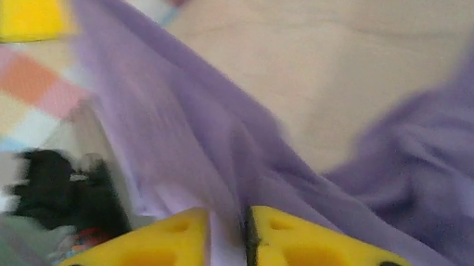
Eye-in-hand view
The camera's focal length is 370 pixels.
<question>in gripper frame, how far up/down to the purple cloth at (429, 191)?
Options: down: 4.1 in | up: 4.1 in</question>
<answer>down: 4.1 in</answer>
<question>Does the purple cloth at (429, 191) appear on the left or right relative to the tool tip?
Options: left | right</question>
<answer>right</answer>
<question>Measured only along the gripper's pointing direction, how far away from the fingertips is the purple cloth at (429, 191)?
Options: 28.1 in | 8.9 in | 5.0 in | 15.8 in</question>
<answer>5.0 in</answer>
